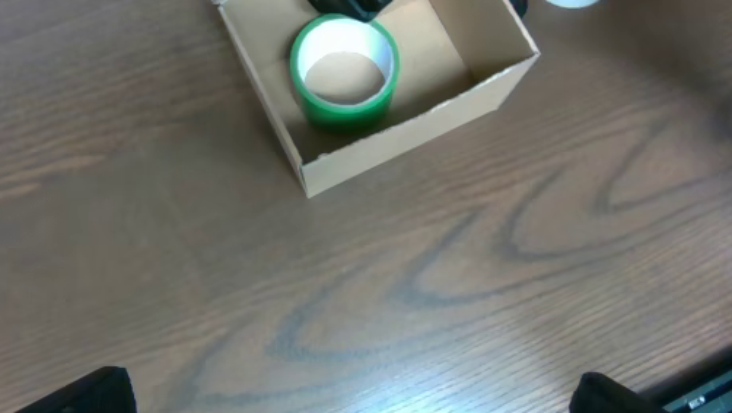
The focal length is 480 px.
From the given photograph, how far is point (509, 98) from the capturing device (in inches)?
17.51

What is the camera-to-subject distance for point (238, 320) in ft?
1.280

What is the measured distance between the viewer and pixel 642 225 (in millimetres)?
426

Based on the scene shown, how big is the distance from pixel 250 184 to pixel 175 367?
0.543 ft

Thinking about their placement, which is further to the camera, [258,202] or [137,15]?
[137,15]

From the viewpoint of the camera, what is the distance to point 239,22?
0.370 m

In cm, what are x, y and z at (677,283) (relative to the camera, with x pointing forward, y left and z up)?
(41.7, -27.1, -6.8)

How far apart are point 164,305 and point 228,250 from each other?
0.071 metres

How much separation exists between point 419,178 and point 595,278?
17.5 cm

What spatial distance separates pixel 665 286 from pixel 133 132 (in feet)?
1.604

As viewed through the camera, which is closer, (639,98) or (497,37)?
(497,37)

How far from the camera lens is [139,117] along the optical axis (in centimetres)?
42.2

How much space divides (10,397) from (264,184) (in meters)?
0.272

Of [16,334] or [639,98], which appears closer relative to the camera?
[16,334]

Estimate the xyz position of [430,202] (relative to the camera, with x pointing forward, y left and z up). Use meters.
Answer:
(0.420, -0.056, 0.003)

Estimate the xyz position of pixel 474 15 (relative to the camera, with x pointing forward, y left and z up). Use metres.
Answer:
(0.395, -0.088, 0.155)

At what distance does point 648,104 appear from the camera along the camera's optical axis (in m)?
0.451

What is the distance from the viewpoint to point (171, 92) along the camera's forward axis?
16.88 inches

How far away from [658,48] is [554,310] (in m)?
0.271

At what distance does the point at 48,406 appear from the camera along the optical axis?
70 mm

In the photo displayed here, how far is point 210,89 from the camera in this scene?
0.431 meters
